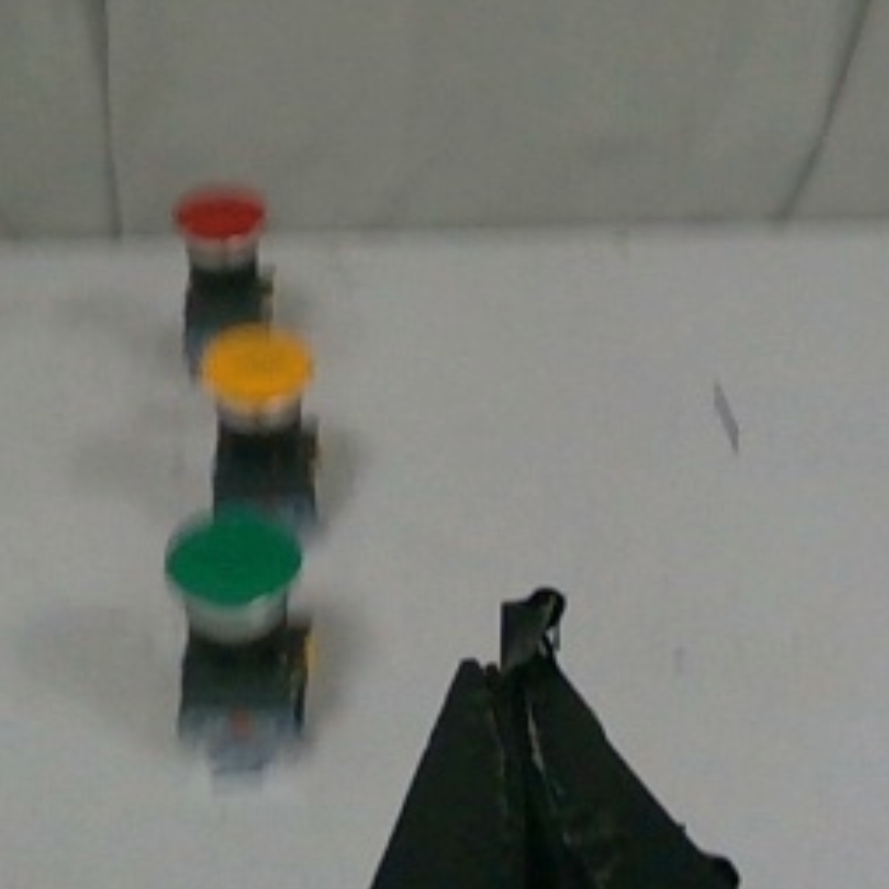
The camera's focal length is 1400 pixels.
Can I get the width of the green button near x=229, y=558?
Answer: 3.7 cm
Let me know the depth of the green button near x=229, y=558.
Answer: 39.1 cm
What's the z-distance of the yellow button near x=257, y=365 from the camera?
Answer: 47.6 cm
